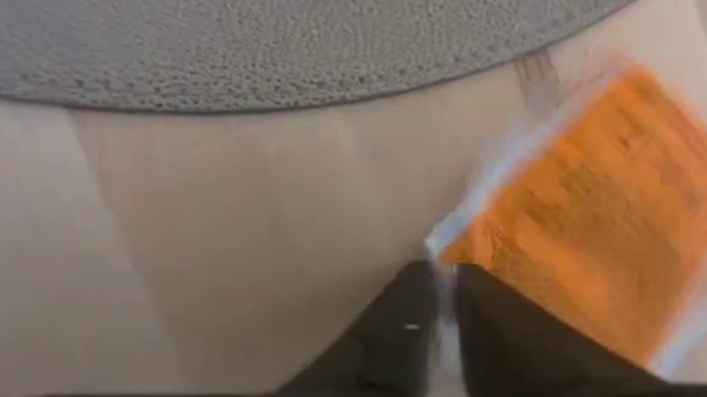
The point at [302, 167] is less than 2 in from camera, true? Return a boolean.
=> False
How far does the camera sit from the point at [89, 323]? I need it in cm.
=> Approximately 8.6 cm
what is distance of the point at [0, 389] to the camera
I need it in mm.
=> Approximately 84 mm
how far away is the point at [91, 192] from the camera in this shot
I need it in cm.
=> Approximately 8.5 cm
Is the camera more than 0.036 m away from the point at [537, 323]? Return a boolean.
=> True
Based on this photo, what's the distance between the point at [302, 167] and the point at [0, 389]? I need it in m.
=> Approximately 0.057 m
